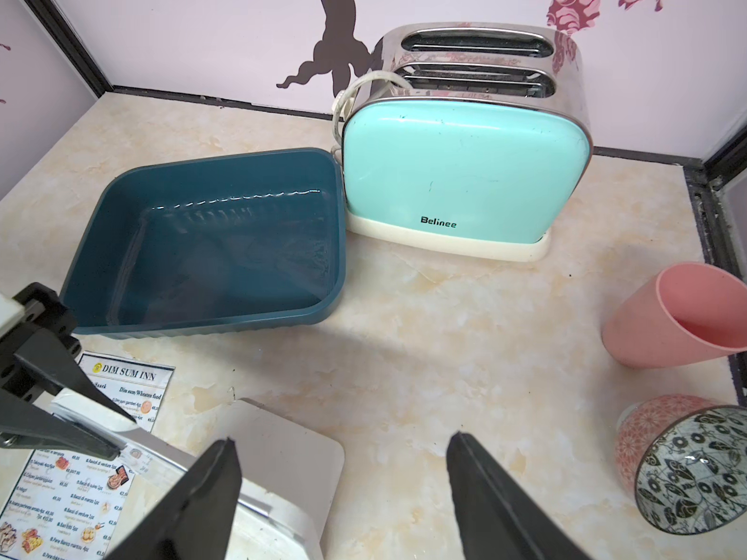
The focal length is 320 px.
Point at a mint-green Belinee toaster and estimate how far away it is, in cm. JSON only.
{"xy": [466, 153], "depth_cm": 31.8}
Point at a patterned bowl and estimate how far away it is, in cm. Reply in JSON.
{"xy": [694, 450], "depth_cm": 30.1}
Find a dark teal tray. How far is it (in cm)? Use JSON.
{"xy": [213, 244], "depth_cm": 49.6}
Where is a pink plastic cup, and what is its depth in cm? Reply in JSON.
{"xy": [694, 315], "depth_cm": 31.7}
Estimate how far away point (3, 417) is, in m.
0.177
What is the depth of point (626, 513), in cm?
30.1
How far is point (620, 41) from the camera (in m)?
0.437
